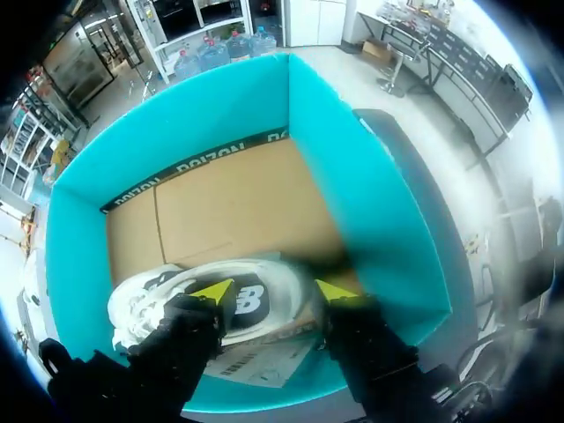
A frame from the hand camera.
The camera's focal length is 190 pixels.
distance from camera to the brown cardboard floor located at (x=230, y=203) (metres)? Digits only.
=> 0.260
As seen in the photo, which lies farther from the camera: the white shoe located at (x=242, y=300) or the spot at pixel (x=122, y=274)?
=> spot at pixel (x=122, y=274)
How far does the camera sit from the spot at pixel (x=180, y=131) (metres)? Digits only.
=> 0.203
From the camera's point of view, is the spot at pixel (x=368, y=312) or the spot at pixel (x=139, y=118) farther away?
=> spot at pixel (x=139, y=118)
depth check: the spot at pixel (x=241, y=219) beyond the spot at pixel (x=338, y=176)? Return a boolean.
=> true
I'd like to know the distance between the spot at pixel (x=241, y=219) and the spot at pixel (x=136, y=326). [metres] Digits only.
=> 0.198
